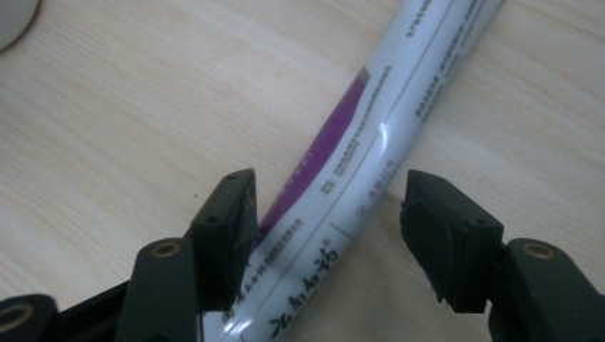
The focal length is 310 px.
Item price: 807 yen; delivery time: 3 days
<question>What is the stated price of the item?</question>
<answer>807 yen</answer>
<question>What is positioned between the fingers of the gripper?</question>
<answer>A long, white and purple printed package</answer>
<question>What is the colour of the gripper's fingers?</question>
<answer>Black</answer>
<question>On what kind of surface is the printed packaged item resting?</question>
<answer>A light wood-grain surface</answer>
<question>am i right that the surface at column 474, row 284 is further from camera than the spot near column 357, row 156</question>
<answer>Nope</answer>
